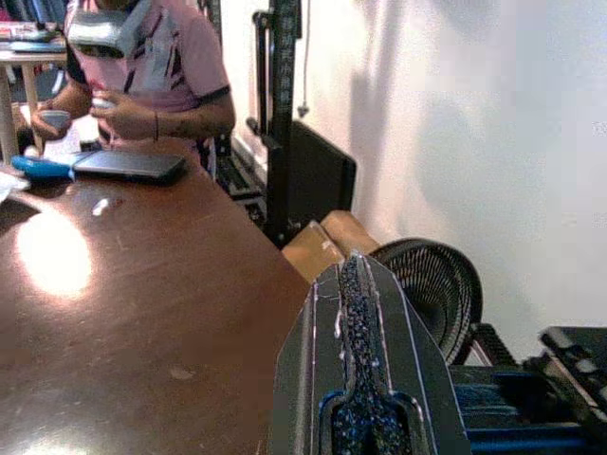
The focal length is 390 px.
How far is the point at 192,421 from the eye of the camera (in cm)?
26.4

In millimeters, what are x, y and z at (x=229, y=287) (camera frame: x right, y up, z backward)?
(-78, -60, -385)

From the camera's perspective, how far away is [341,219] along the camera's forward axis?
1.15 metres

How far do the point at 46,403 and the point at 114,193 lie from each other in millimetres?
336

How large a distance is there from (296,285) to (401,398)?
1.081 ft

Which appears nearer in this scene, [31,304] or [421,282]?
[31,304]

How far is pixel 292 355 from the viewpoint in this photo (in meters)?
0.08

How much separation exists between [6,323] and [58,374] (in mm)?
86

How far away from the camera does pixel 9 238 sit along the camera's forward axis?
0.44 metres

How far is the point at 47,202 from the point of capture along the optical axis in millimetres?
513

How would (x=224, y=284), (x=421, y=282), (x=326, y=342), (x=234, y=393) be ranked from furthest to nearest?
(x=421, y=282) > (x=224, y=284) > (x=234, y=393) > (x=326, y=342)

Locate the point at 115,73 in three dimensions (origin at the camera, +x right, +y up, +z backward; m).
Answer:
(-0.477, 0.383, -0.948)

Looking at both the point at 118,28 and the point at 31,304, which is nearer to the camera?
the point at 31,304

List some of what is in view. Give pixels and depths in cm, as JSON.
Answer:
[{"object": "person", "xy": [143, 67], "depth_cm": 94.0}]

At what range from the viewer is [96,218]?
0.48 metres

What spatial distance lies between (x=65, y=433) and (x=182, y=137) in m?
0.79

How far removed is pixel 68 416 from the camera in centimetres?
26.1

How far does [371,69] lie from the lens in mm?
1055
